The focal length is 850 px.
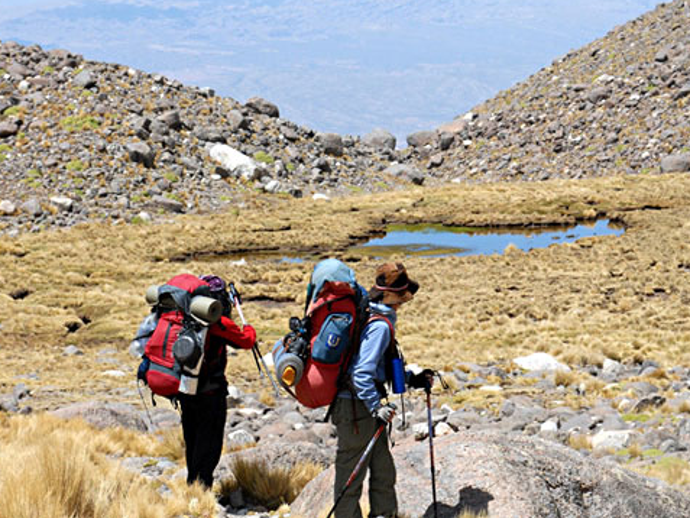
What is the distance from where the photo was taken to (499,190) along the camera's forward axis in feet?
150

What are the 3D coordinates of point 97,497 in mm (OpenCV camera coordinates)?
(-1878, 1804, 6526)

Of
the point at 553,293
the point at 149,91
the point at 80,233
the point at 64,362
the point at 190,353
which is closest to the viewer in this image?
the point at 190,353

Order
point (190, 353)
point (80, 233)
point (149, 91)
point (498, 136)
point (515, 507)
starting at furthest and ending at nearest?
point (498, 136) > point (149, 91) > point (80, 233) > point (190, 353) > point (515, 507)

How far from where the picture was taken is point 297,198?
1721 inches

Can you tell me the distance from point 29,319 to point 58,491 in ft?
59.4

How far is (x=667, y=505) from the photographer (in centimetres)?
694

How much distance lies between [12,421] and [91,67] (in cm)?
4224

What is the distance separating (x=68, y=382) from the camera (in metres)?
16.9

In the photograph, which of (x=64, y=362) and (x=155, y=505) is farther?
(x=64, y=362)

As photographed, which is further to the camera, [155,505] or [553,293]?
[553,293]

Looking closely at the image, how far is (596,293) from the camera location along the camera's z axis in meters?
25.0

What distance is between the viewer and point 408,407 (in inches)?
592

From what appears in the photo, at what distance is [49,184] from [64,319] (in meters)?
18.3

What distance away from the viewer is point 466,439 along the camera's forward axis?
7.12 metres

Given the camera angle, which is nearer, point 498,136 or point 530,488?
point 530,488

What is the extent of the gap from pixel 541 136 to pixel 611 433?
158 feet

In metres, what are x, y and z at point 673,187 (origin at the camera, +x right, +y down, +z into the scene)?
(15.86, -3.47, 41.24)

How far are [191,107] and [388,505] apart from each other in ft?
146

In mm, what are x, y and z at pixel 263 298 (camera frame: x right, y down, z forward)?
(-2508, 1225, 26415)

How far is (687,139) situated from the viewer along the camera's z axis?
5115 centimetres

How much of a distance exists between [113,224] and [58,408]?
24.5 meters

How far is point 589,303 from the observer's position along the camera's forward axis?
23.9 metres
